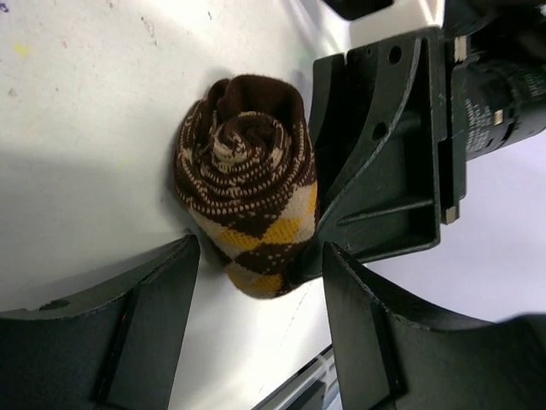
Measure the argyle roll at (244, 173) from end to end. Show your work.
Physical size: about 9.8 cm
Edges: (234, 79), (259, 297)
Apparent size = sqrt((259 - 234)^2 + (297 - 79)^2) = 219 px
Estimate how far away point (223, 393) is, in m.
0.200
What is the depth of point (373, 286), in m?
0.091
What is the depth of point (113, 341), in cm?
7.3
